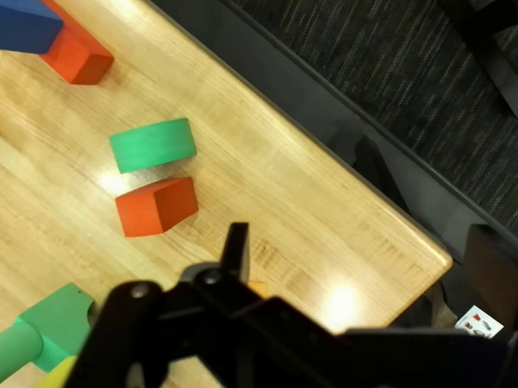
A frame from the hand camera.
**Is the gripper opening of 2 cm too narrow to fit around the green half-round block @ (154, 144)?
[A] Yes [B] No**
A

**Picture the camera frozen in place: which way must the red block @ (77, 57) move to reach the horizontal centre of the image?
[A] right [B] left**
A

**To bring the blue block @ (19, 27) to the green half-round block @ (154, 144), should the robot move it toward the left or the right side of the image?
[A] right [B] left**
A

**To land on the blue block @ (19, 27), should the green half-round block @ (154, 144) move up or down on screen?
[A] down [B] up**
B

